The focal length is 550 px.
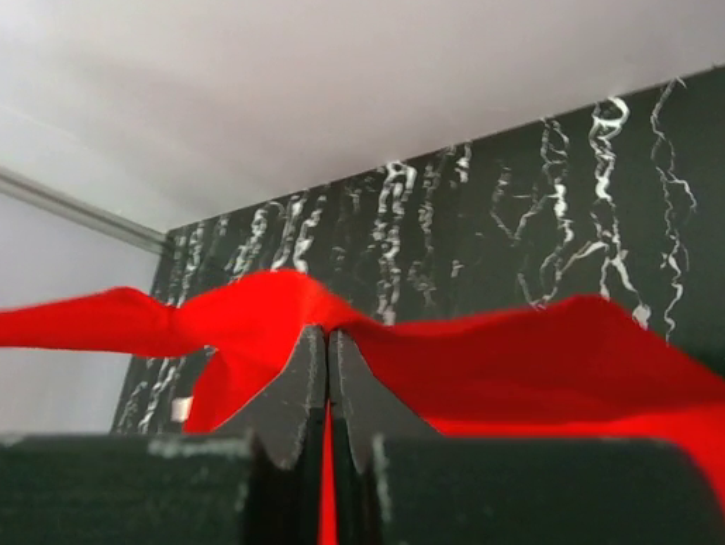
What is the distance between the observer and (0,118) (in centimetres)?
62.1

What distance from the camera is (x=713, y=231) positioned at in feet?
1.198

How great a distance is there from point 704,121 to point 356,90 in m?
0.266

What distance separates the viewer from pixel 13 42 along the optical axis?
479mm

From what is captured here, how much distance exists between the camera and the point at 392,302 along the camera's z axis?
53.0 centimetres

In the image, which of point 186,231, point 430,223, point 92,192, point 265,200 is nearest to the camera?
point 430,223

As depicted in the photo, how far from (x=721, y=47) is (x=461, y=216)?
0.735 feet

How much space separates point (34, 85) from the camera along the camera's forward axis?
544mm

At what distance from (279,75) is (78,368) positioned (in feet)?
2.029

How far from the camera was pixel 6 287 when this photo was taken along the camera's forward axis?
2.553 ft

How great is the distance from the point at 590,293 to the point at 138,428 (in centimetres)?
63.9

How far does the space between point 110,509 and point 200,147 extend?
2.088ft

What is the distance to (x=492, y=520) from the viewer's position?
32mm

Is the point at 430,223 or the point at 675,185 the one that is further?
the point at 430,223

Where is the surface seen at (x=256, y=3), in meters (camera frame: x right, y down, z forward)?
(-0.078, -0.198, 0.399)

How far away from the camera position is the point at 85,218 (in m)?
0.855

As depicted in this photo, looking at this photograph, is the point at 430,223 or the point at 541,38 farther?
the point at 430,223

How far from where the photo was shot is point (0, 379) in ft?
2.509

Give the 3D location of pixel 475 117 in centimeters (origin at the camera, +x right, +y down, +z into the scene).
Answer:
(10.0, -13.9, 49.9)

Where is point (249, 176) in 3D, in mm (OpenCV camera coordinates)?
(-141, -119, 681)

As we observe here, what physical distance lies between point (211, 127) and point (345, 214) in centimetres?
17.3

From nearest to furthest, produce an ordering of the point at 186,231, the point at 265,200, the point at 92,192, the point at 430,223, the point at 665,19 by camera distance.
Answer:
1. the point at 665,19
2. the point at 430,223
3. the point at 265,200
4. the point at 92,192
5. the point at 186,231
